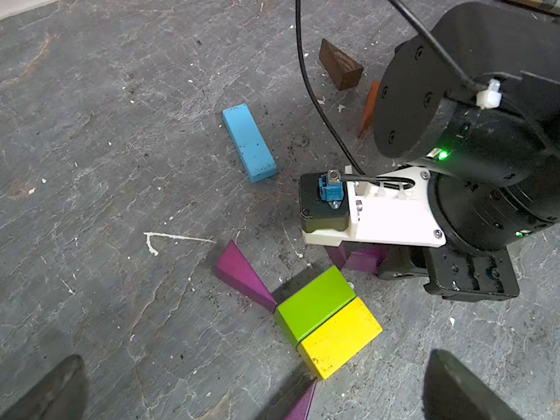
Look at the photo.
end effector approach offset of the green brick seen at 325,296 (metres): 0.16
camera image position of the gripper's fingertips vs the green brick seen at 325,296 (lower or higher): lower
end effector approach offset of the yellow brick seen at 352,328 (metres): 0.14
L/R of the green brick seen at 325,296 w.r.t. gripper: right
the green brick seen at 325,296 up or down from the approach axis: down
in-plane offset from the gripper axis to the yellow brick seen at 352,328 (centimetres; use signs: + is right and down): 8, 15
